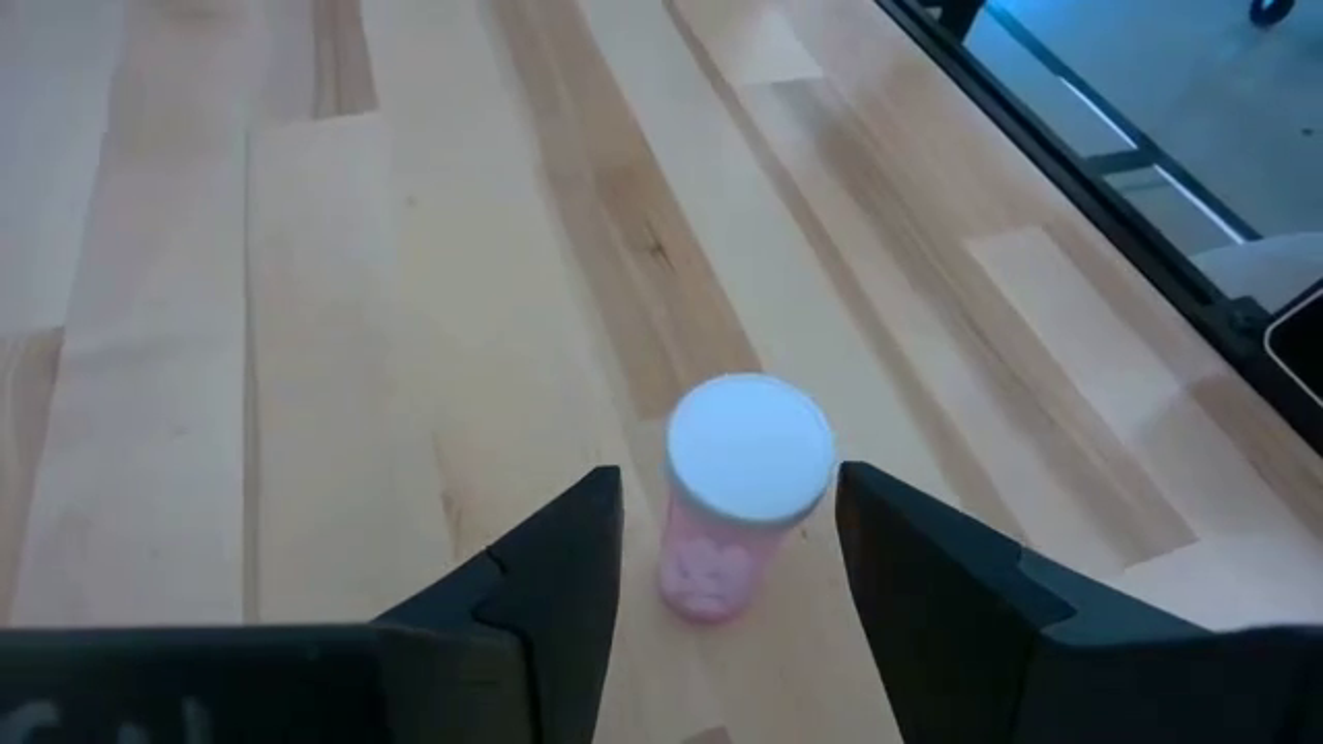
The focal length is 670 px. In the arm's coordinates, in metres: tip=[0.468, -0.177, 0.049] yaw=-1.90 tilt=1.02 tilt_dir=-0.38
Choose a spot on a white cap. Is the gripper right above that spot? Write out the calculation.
White cap: pixel (749, 447)
Spot straight below the gripper: (730, 495)
Offset right in the image: about 0.002 m
Offset up in the image: about 0.004 m
Image right, in the arm's axes = (cos(yaw), sin(yaw)) = (cos(-1.90), sin(-1.90)) = (-0.323, -0.946)
Image up, in the arm's axes = (-sin(yaw), cos(yaw)) = (0.946, -0.323)
Move = offset right * image right + offset up * image up = 0.002 * (-0.323, -0.946) + 0.004 * (0.946, -0.323) = (0.003, -0.003) m
New position = tip + move = (0.468, -0.177) + (0.003, -0.003) = (0.471, -0.180) m
Distance to move = sqrt(0.003^2 + (-0.003)^2) = 0.004 m
Lined up (within 0.02 m)? 0.004 < 0.02, so yes
